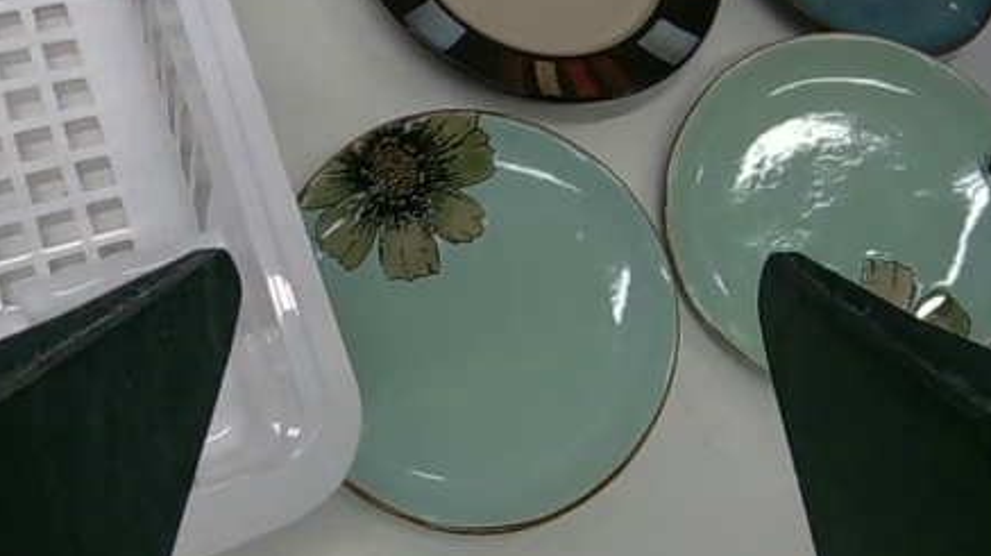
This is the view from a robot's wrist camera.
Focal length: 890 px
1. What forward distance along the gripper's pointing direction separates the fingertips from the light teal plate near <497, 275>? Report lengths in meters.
Around 0.155 meters to go.
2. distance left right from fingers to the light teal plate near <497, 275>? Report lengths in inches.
That's 0.5 inches left.
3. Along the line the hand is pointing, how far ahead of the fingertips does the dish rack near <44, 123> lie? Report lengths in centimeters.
Still 17.9 centimeters.
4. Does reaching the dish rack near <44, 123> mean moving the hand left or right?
Going by the photo, left.
